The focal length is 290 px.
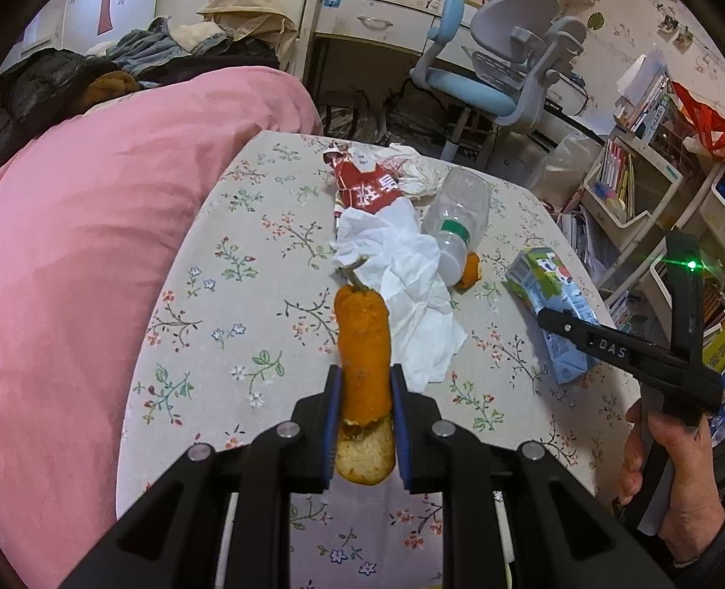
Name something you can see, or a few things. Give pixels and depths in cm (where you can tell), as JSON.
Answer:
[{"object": "crumpled white tissue", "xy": [404, 289], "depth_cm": 20.1}, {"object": "red snack wrapper", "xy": [371, 187], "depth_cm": 30.1}, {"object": "clear plastic bottle", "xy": [456, 218]}]

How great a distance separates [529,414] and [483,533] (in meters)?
0.19

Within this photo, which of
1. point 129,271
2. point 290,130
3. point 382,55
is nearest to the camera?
point 129,271

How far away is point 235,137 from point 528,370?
0.43 m

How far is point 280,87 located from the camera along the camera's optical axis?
50.1cm

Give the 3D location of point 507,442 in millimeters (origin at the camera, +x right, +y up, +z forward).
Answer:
(103, -105, 170)

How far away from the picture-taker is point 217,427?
0.14 metres

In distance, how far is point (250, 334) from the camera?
0.18 meters

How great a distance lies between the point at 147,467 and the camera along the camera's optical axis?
0.356 feet

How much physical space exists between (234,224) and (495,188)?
395 millimetres

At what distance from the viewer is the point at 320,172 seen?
1.086 feet

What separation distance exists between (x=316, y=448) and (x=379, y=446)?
0.04 metres

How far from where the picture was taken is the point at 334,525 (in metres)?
0.12

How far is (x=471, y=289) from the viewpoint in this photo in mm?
263

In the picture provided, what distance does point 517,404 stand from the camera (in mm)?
192

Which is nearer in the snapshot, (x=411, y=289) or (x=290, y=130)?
(x=411, y=289)

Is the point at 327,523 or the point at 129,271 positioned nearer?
the point at 327,523

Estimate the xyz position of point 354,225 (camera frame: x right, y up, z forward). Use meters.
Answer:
(-0.007, 0.059, 0.243)
